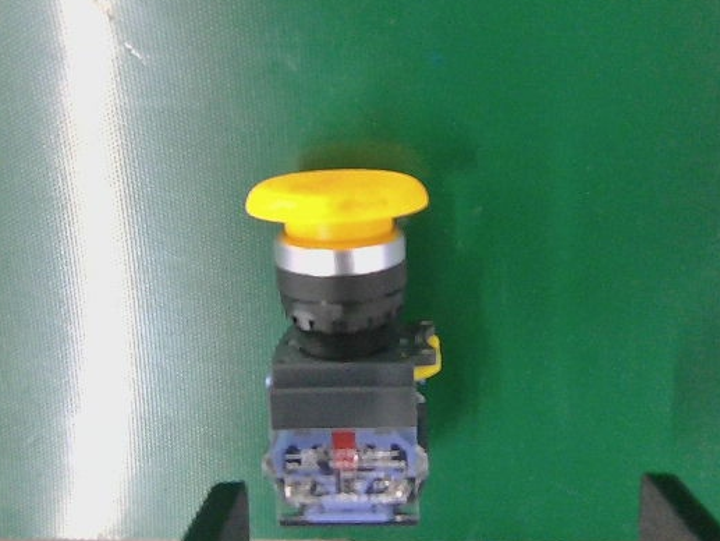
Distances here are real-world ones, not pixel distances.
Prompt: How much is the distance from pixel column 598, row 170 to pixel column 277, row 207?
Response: About 7.7 centimeters, straight-line.

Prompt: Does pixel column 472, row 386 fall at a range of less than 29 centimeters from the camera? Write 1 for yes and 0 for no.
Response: 1

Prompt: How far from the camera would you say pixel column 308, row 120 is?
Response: Roughly 15.7 centimeters from the viewpoint.

